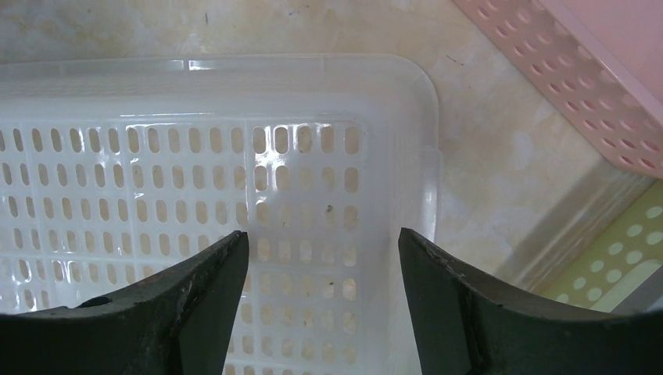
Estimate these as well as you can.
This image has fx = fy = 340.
Q: Robot, is the white perforated basket at (164, 152) under 5.4 centimeters from your finger tips?
A: nope
